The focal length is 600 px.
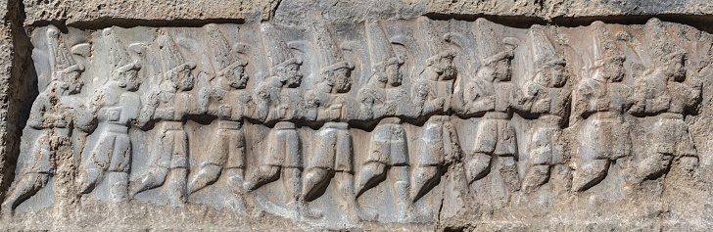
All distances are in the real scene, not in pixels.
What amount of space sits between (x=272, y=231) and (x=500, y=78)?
2.01 m

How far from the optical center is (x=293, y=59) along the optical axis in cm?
443

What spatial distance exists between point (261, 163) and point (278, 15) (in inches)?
43.6

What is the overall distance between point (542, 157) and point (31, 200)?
3736 mm

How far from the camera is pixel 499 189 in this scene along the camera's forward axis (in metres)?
4.52

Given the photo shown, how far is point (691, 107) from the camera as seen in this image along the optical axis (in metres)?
4.52

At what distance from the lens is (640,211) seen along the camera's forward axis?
4.45 m

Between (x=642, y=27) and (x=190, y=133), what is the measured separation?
11.4 feet

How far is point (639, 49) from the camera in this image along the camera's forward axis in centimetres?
455

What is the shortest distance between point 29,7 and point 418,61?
112 inches

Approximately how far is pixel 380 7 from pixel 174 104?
5.47 feet

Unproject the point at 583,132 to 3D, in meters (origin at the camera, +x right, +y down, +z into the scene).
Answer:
(1.71, 0.13, 4.55)

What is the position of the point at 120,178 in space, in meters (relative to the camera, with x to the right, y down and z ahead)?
(-1.70, 0.45, 4.36)

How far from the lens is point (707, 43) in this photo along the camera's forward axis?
4.59 m

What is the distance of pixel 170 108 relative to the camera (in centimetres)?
437

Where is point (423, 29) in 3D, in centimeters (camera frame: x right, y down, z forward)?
(50, -64, 448)

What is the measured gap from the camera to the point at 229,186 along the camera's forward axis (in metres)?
4.40

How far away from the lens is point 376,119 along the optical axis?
443cm
